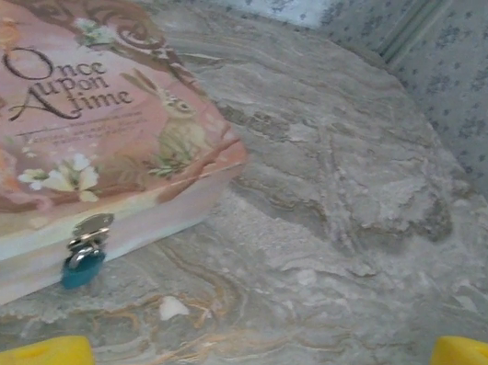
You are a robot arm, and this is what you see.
Prompt: Name the object, the metal clasp seen at (90, 230) or the pink box seen at (95, 119), that is farther from the gripper's fingertips.
Response: pink box

Prompt: In the image, to move the padlock seen at (83, 268) to the pink box seen at (95, 119), is the direction down or up?
Response: up

Prompt: Is the gripper to the right or left of the padlock seen at (83, 268) in the image?
Response: right

